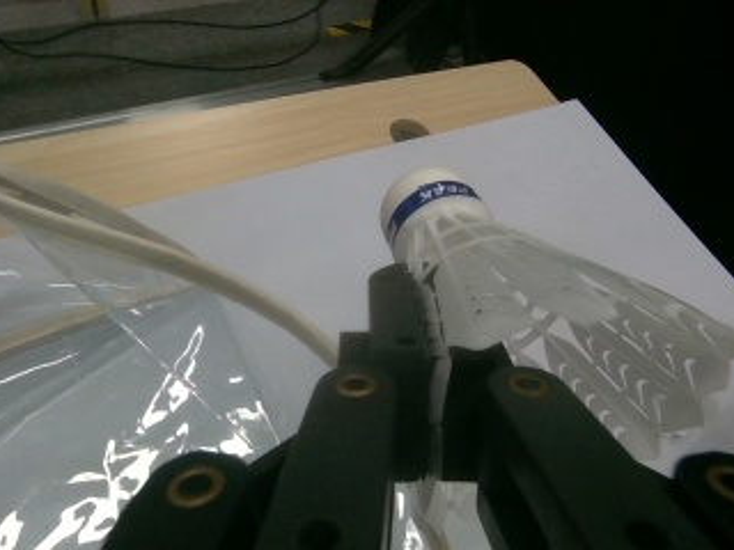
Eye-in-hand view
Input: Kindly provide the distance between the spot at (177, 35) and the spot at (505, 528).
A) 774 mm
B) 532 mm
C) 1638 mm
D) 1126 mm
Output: C
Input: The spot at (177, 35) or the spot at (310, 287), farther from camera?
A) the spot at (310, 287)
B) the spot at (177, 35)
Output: B
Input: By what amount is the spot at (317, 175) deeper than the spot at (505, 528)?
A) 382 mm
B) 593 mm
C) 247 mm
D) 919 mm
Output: A
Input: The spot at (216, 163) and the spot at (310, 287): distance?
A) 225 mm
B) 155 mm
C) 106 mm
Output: B
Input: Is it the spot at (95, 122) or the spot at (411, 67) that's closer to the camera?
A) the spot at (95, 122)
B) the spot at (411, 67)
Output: A
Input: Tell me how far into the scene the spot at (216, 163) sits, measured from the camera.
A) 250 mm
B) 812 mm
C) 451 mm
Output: C
